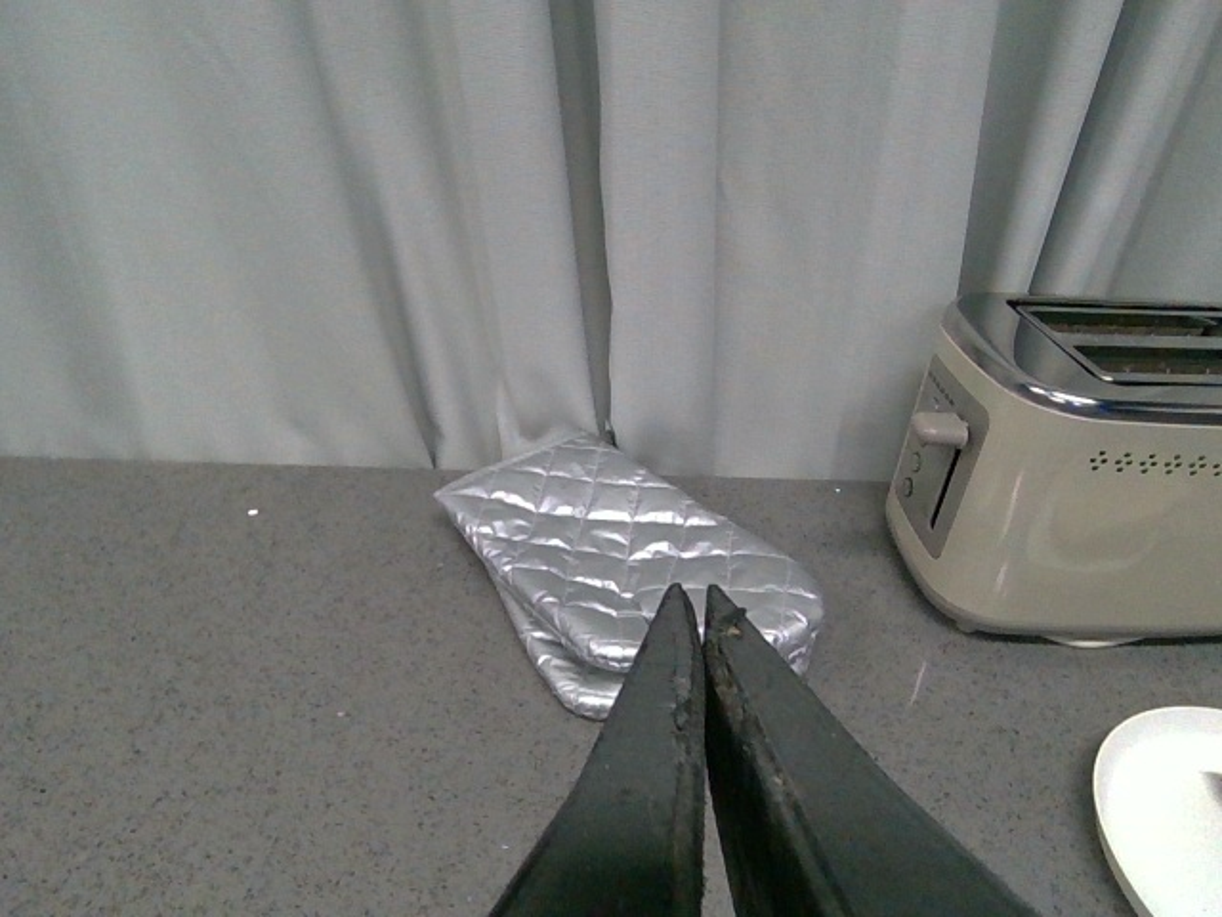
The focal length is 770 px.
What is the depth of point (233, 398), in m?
0.63
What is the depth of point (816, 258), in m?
0.56
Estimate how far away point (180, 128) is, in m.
0.51
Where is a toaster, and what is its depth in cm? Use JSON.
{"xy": [1054, 497], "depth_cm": 43.3}
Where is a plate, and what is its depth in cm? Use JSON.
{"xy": [1159, 759], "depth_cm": 41.8}
